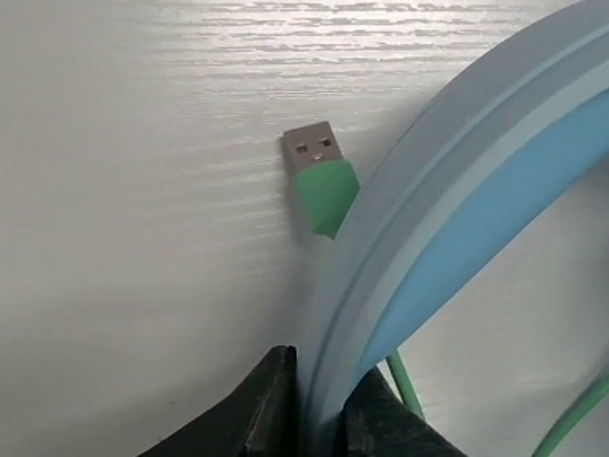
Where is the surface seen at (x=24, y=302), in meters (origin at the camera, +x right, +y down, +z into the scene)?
(-0.066, 0.018, 0.148)

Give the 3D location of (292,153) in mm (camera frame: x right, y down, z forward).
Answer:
(-3, -19, 157)

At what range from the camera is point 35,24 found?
14.6cm

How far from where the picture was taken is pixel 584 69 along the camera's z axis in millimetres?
97

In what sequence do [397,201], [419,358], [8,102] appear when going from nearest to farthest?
1. [397,201]
2. [8,102]
3. [419,358]

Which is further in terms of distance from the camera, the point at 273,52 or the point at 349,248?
the point at 273,52

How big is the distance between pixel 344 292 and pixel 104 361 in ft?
0.251

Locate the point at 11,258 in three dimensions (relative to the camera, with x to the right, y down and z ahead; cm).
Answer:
(-6.8, 0.7, 14.7)

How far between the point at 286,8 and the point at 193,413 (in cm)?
10.4

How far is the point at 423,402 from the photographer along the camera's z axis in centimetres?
16.8

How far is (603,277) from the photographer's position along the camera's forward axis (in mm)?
177

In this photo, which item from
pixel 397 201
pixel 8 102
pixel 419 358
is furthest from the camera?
pixel 419 358

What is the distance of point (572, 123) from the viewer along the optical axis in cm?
10.4

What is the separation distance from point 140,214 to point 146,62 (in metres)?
0.036

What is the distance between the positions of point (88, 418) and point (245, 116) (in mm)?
84

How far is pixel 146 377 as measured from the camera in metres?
0.153

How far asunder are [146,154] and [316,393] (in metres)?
0.076

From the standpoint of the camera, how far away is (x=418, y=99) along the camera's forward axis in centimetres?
16.3

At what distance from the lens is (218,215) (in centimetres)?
15.5

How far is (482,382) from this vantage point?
0.171 metres

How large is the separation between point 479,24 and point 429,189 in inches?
3.37

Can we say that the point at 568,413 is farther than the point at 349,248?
Yes
